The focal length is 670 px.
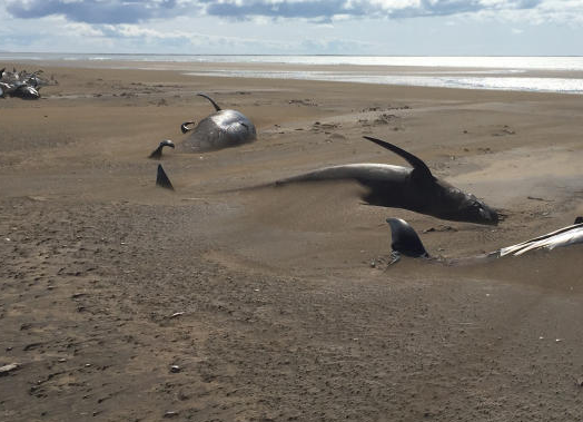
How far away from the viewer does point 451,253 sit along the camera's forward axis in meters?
5.96

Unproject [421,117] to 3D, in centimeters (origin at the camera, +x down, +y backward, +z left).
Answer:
(-241, -1698, -333)

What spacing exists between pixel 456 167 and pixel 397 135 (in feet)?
12.4

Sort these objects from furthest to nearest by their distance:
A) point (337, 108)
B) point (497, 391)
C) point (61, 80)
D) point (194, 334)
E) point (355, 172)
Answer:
point (61, 80) → point (337, 108) → point (355, 172) → point (194, 334) → point (497, 391)

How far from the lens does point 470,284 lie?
16.4ft

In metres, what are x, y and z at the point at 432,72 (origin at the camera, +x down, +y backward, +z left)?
(-11.67, -55.36, -11.86)

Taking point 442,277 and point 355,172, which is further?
point 355,172

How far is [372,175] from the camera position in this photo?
322 inches

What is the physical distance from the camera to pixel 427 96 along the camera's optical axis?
84.0 feet

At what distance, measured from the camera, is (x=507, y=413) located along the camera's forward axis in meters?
3.18

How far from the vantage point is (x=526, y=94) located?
25467 mm

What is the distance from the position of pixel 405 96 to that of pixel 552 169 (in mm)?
16668

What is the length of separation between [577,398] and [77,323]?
3.11m

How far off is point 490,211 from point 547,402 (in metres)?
4.11

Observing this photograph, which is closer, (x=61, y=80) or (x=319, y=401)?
(x=319, y=401)

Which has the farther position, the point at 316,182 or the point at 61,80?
the point at 61,80

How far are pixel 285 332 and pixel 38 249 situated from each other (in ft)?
9.71

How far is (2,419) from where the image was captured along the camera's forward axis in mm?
3492

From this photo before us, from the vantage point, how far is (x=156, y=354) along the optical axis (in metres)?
4.11

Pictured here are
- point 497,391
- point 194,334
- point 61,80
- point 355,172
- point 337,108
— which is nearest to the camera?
point 497,391

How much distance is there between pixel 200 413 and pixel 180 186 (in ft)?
20.2

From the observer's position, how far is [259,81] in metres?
38.9

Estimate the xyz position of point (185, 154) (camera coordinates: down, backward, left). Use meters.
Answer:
(-1.02, -12.24, 1.84)
